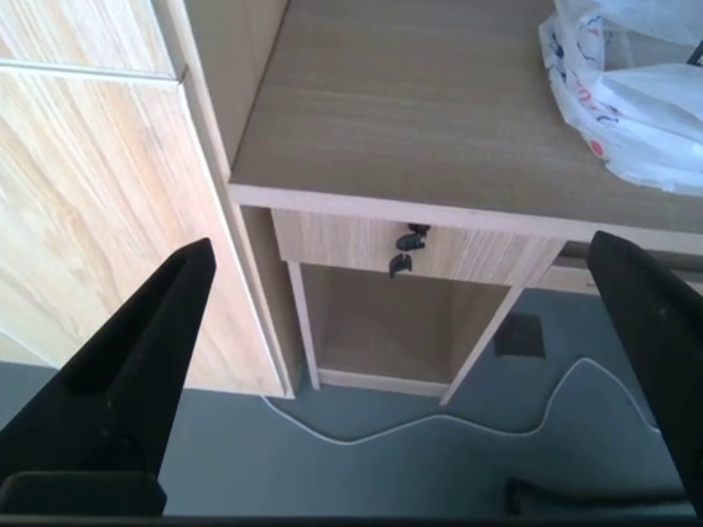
Where in the image can you see the shopping bag? Answer 'absent' if you can't see it.
Answer: (x=661, y=109)
